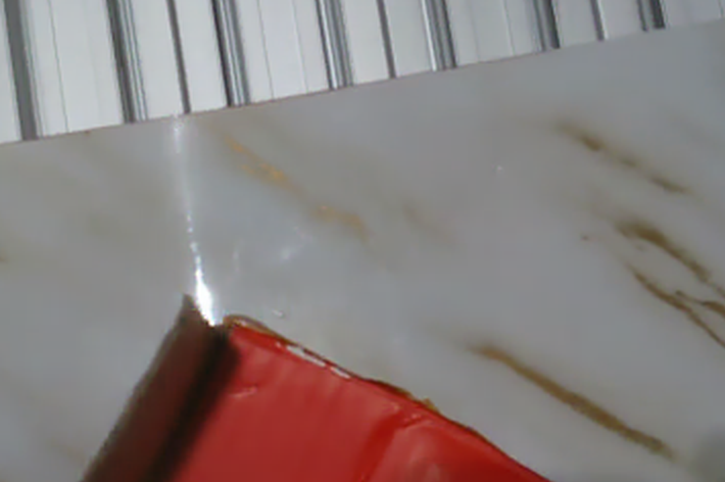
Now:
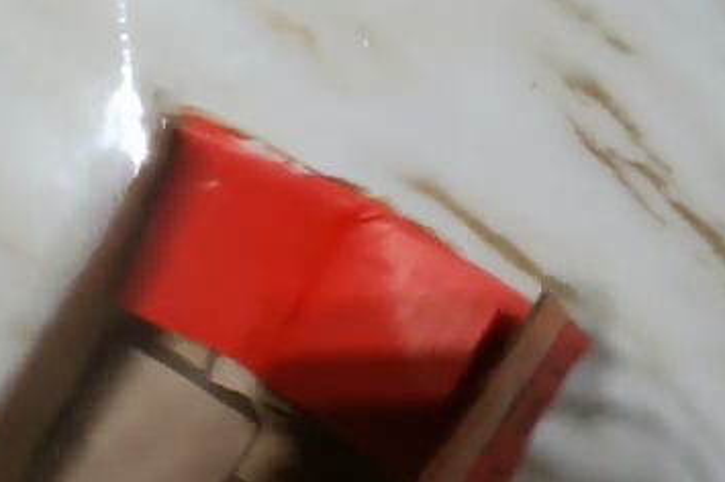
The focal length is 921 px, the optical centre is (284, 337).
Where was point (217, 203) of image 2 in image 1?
[259, 410]
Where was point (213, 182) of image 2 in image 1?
[251, 389]
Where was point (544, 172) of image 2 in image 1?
[611, 323]
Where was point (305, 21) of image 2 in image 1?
[348, 209]
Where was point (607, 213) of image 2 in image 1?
[686, 357]
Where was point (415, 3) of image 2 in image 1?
[454, 178]
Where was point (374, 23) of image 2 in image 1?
[416, 202]
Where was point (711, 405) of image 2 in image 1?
out of view
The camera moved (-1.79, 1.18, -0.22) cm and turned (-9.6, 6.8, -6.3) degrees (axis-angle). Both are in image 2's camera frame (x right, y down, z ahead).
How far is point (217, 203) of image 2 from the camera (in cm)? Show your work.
Same point in image 1: (259, 410)
Lens distortion: small
Without the rotation = (259, 410) rotated by (9.6, -6.8, 6.3) degrees = (149, 246)
Shift in x = 149 − 217 = -68 px
Pixels from centre = 149 − 284 = -135 px
Depth = (focal length × move right − pixels from centre × move ahead) ÷ shift = (921 × (-1.79) − (-135) × (-0.22)) ÷ (-68) = (-1648.59 − 29.7) ÷ (-68) = -1678.29 ÷ (-68) = 24.7 cm
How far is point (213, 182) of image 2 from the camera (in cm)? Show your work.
Same point in image 1: (251, 389)
Lens distortion: small
Without the rotation = (251, 389) rotated by (9.6, -6.8, 6.3) degrees = (143, 224)
Shift in x = 143 − 213 = -70 px
Pixels from centre = 143 − 284 = -141 px
Depth = (focal length × move right − pixels from centre × move ahead) ÷ shift = (921 × (-1.79) − (-141) × (-0.22)) ÷ (-70) = (-1648.59 − 31.02) ÷ (-70) = -1679.61 ÷ (-70) = 24.0 cm
